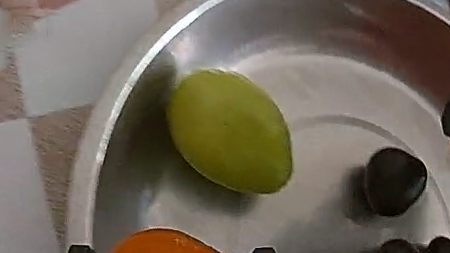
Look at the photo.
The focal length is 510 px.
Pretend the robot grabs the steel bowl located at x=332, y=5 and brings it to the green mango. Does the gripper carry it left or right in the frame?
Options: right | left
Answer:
left
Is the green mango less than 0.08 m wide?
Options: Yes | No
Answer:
Yes
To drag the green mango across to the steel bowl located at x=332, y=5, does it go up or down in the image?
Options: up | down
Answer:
up
